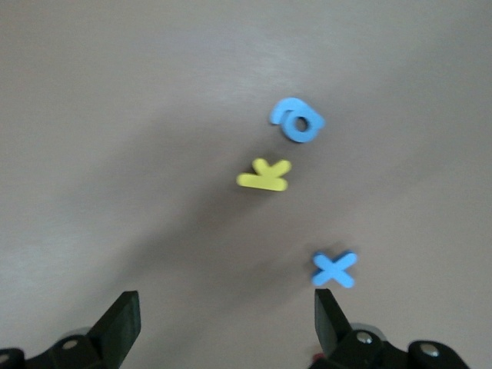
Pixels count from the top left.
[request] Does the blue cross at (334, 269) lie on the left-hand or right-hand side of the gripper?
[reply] right
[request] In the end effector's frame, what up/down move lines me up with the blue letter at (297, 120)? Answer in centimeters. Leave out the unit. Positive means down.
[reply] -10
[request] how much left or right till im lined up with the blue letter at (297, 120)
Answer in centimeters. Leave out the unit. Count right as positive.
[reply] +5
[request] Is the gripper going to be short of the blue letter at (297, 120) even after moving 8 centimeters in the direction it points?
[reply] No.
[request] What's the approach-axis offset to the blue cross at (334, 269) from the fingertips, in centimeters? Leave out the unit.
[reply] 6
